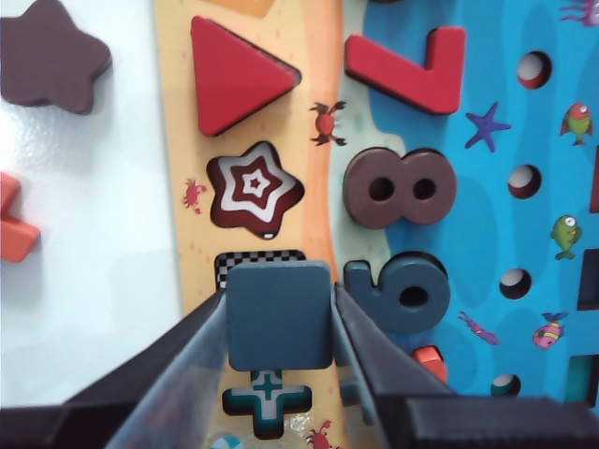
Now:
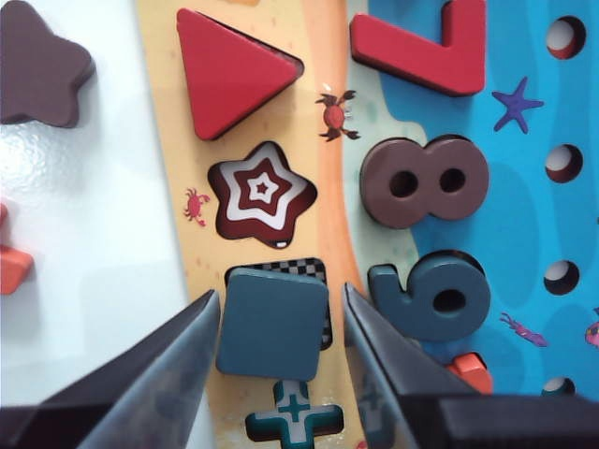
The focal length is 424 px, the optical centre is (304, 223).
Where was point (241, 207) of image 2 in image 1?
[234, 198]
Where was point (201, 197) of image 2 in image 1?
[199, 187]
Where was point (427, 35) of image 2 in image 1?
[412, 57]
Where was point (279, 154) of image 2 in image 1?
[272, 153]
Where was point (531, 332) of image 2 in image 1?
[484, 331]
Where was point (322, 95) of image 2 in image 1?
[315, 104]
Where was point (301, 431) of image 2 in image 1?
[273, 409]
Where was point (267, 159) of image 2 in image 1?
[261, 157]
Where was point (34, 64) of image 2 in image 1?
[57, 54]
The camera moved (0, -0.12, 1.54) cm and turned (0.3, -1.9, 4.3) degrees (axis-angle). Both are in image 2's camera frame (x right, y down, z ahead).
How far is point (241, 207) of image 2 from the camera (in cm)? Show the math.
Match in image 1: (234, 198)
Lens distortion: small
Corrected for the turn = (234, 198) rotated by (-0.3, 1.9, -4.3) degrees = (247, 205)
Disparity in x = 247 - 241 = 6 px, too small to triangulate
Depth by eye ~ 14.6 cm
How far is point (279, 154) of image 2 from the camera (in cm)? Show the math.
Match in image 1: (272, 153)
Lens distortion: small
Corrected for the turn = (272, 153) rotated by (-0.3, 1.9, -4.3) degrees = (281, 157)
Disparity in y = 157 - 154 = 3 px, too small to triangulate
Depth by eye ~ 14.2 cm
